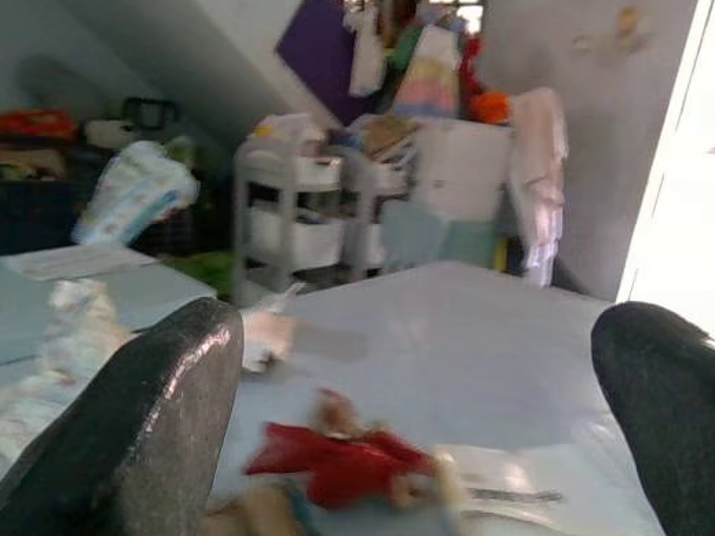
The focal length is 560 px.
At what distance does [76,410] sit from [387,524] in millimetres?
236

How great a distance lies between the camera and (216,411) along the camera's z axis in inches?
3.37

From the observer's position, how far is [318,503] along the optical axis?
0.265m

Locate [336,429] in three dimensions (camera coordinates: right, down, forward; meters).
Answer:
(-0.012, 0.085, 0.292)

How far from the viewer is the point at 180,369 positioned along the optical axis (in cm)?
7.2

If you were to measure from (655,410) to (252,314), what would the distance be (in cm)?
37.8

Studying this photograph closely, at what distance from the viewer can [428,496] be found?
29.0 centimetres

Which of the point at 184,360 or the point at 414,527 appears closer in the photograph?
the point at 184,360

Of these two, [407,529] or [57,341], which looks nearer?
[407,529]

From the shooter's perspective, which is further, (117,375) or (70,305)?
(70,305)

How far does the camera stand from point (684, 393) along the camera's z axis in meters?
0.074

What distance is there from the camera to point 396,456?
0.940 ft

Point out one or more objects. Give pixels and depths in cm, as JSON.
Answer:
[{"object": "crumpled wrapper", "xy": [57, 364], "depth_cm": 33.7}, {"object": "red wrapper", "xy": [338, 462], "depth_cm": 27.1}, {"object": "white paper", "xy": [512, 476], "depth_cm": 31.1}]

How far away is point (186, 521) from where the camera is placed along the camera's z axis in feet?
0.246

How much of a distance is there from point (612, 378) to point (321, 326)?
0.437 metres

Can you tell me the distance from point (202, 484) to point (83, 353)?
0.267 meters

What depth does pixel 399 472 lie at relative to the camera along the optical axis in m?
0.276

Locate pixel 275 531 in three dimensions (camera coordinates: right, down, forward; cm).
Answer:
(-3.6, 11.3, 23.9)
